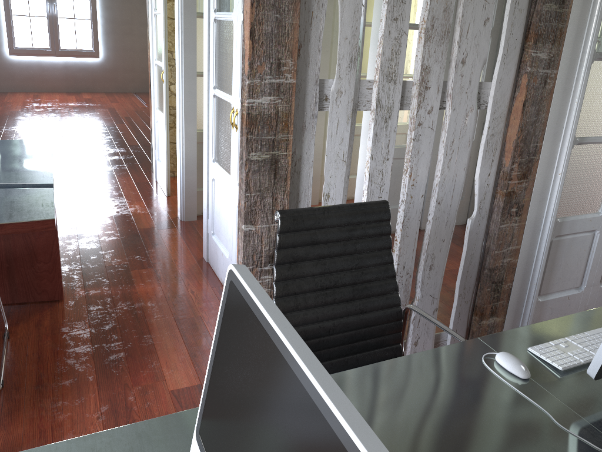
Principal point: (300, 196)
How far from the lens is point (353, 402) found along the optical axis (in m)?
1.25

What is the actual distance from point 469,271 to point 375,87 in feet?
3.59

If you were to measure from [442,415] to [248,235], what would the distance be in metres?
0.95

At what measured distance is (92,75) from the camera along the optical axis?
413 inches

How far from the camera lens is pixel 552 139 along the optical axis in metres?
2.45

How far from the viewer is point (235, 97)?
8.99 ft

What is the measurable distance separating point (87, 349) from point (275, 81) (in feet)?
5.53

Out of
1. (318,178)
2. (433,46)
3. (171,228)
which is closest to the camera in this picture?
(433,46)

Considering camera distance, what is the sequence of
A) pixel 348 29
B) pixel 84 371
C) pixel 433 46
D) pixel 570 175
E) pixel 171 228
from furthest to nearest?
pixel 171 228 > pixel 570 175 > pixel 84 371 > pixel 433 46 > pixel 348 29

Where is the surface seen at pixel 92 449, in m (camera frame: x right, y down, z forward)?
(-0.43, 0.52, 1.06)

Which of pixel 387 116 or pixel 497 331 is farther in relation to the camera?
pixel 497 331

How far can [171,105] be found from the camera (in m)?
5.18

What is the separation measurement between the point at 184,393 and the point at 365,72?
5.28m

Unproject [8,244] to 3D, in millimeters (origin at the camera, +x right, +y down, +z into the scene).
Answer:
(-1572, 256, 2797)

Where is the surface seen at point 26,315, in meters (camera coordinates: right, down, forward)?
(-1.48, 0.64, 2.81)

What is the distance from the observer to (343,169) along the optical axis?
2.06m

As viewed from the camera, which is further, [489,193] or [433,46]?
[489,193]

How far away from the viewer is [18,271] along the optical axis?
2856 mm

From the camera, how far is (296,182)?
78.2 inches

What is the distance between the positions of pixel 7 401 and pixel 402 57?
216 cm

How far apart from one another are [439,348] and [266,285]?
2.51ft

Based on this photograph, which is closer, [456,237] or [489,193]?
[489,193]

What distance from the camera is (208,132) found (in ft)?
10.7
